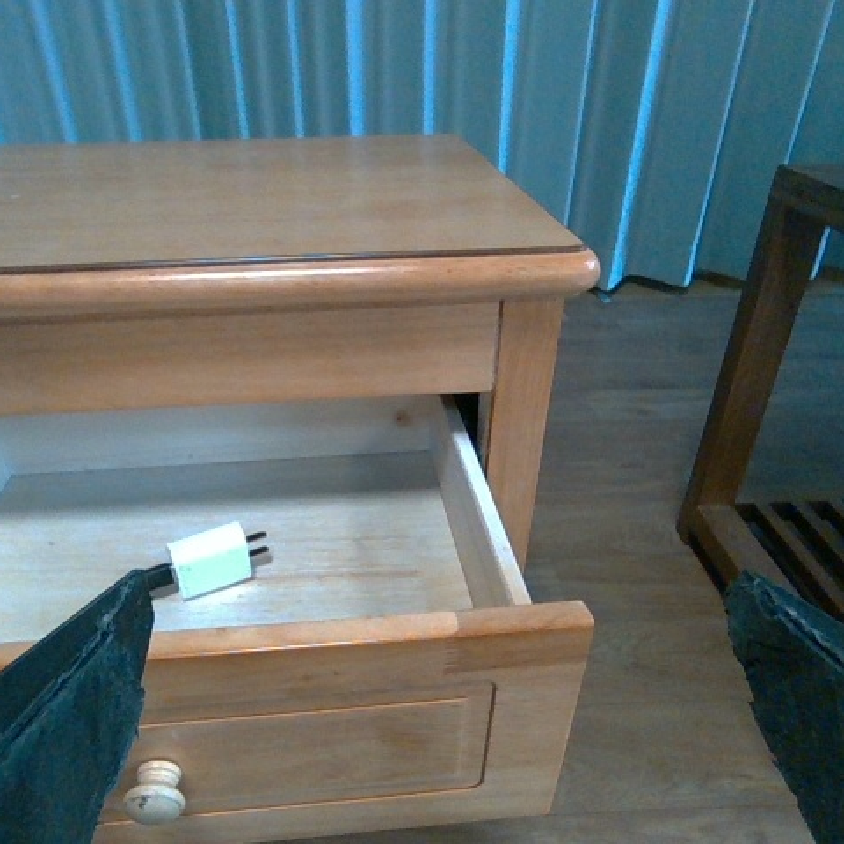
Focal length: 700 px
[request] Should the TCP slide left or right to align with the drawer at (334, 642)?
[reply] left
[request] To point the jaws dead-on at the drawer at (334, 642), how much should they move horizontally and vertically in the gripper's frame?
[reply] left: 2.3 cm, down: 14.0 cm
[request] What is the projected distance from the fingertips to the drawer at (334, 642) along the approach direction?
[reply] 12.0 cm
